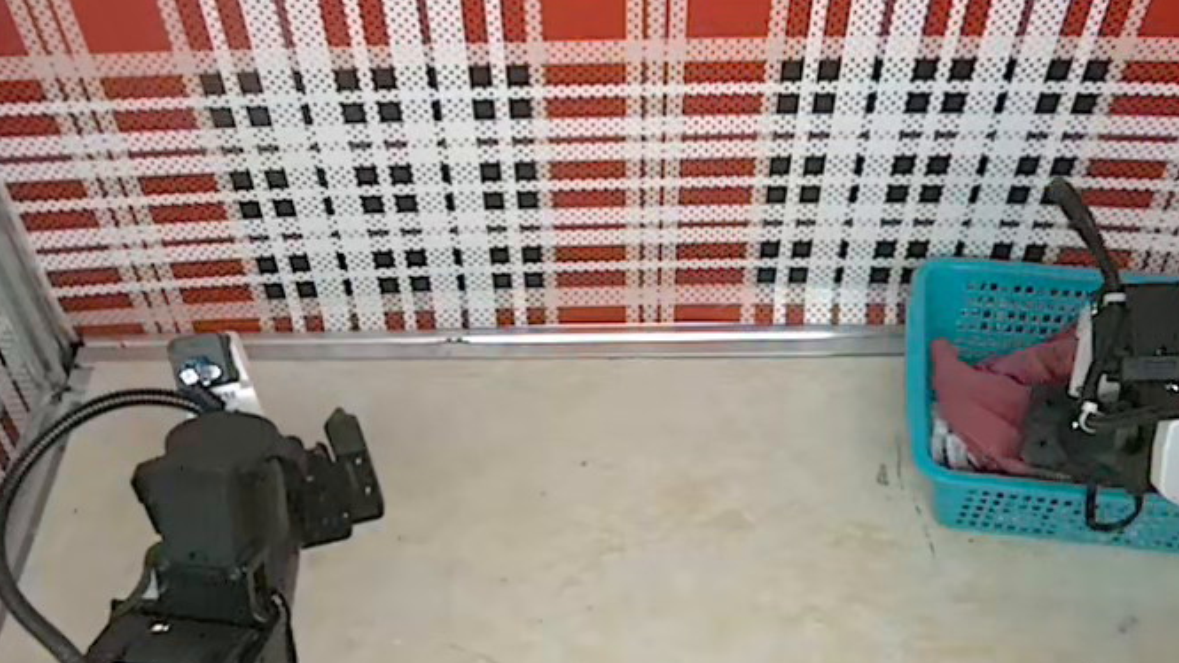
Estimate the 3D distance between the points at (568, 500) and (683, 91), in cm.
35.9
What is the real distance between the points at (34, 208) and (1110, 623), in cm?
98.9
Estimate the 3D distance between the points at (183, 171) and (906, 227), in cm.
65.3
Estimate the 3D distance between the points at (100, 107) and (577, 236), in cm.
42.1
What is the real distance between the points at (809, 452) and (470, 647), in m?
0.35
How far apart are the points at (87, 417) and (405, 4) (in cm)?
46.6
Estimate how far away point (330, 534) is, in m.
0.80
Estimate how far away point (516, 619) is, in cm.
104.2
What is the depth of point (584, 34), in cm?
104.1
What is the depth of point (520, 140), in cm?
111.8
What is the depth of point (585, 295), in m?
1.28
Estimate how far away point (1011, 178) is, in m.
1.16
